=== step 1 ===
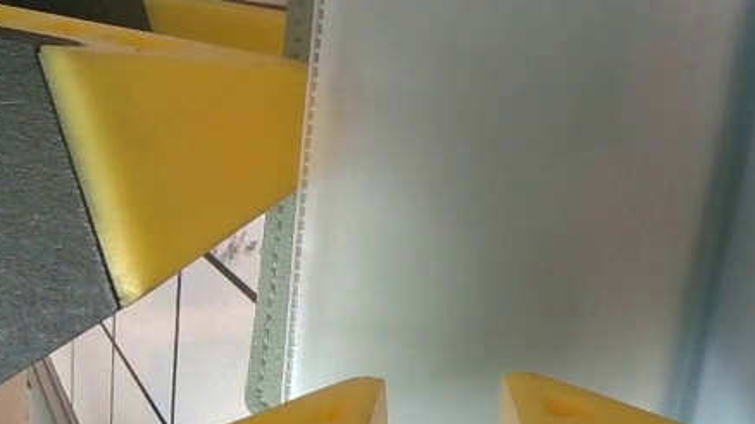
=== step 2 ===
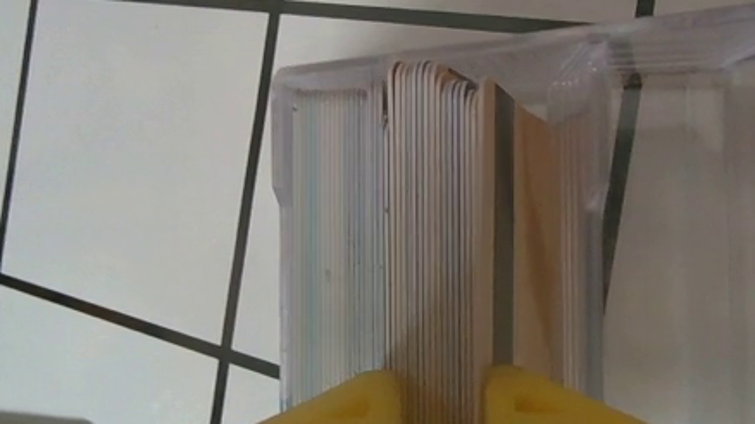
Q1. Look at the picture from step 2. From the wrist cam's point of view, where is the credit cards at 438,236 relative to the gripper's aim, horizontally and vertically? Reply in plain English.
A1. Slide 0.1 centimetres left and 2.1 centimetres up.

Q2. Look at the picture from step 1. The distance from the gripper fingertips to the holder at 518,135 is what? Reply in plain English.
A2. I'd put it at 4.0 centimetres.

